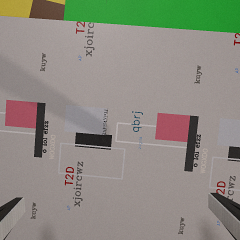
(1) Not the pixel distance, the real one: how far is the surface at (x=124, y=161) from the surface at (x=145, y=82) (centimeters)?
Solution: Around 6.1 cm.
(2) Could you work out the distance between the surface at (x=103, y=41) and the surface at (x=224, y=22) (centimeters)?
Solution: About 8.8 cm.
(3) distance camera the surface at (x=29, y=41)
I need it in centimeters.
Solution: The surface at (x=29, y=41) sits about 16.2 cm away.
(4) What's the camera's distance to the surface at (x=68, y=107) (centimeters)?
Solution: Maybe 16.6 cm.
